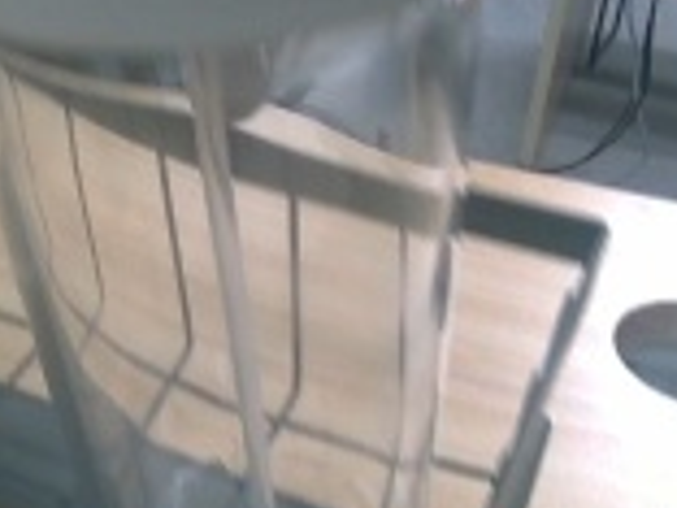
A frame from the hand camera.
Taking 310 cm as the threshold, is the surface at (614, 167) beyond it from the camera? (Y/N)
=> N.
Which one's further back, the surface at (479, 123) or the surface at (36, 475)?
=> The surface at (479, 123).
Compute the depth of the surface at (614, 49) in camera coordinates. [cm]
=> 201.4 cm.
